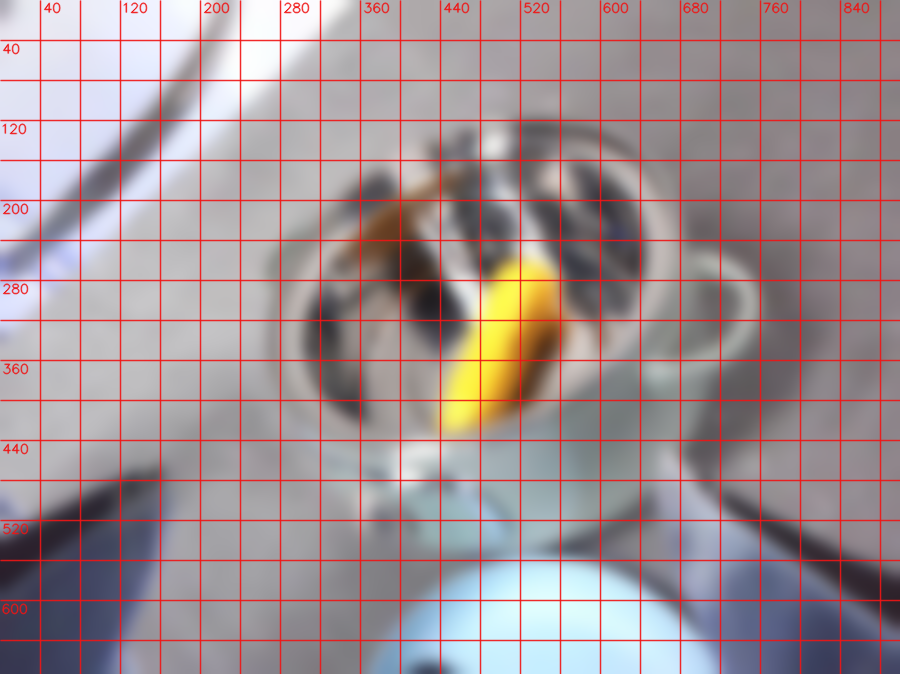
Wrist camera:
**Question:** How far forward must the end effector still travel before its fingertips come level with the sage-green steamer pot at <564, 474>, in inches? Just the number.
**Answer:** 7.2

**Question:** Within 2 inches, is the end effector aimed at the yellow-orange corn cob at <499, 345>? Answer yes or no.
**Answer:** No.

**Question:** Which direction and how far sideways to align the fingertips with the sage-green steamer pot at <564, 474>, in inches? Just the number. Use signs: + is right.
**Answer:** 2.8

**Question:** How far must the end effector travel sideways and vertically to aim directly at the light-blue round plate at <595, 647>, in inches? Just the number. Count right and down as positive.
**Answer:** (3.6, 8.2)

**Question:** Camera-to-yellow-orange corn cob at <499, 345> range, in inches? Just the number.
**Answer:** 16.2

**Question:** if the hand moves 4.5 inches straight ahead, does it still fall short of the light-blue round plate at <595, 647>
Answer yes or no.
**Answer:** Yes.

